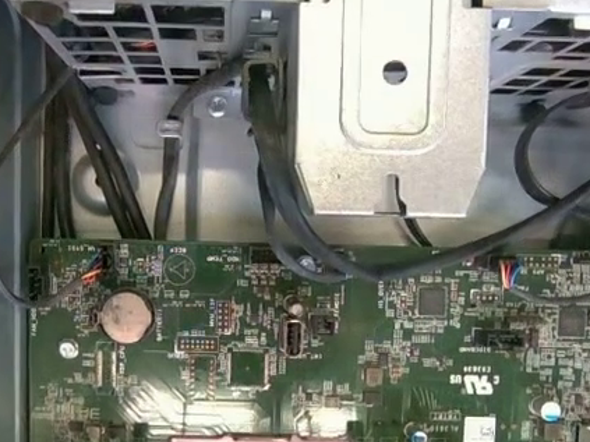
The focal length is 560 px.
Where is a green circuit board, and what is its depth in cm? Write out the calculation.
Location: (437, 364)
Endpoints: (29, 392), (577, 426)
Apparent span = √((577 − 29)² + (426 − 392)²) = 549 px
True span ≈ 22.6 cm
Distance from the camera = focal length × true span ÷ apparent span = 560 × 22.6 ÷ 549 = 23.1 cm
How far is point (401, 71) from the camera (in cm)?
13.9
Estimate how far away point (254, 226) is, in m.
0.235
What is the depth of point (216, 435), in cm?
22.4
